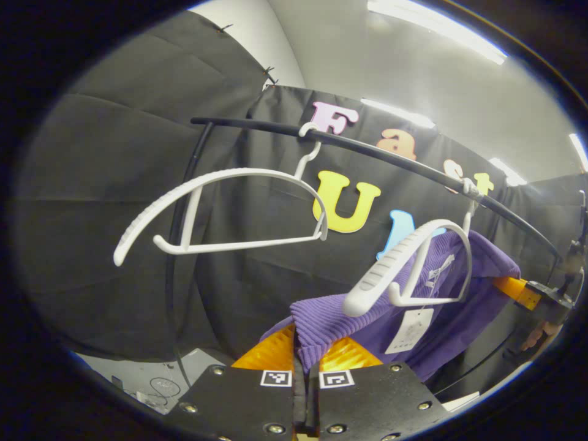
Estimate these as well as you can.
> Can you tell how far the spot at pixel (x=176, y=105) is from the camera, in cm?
57.0
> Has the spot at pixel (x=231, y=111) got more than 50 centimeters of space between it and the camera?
Yes.
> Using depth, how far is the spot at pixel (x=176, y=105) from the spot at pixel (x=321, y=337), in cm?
94.3
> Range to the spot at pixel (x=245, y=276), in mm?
876
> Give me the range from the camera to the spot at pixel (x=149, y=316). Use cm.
61.3
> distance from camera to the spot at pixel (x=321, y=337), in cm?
9.6
